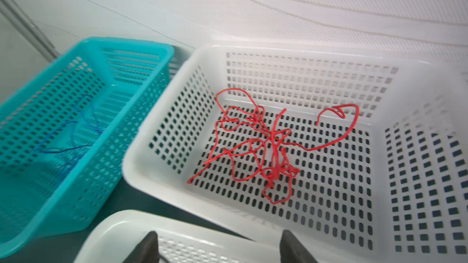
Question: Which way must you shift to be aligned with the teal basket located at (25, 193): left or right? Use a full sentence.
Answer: For alignment with the teal basket located at (25, 193), the direction of travel is left.

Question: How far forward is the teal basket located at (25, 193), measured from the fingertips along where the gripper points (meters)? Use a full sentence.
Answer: The gripper's remaining advance to be level with the teal basket located at (25, 193) is 0.192 m.

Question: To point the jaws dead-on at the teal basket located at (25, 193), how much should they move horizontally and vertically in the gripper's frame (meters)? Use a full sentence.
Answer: The in-plane displacement from the gripper axis to the teal basket located at (25, 193) amounts to 0.346 m left and 0.144 m down.

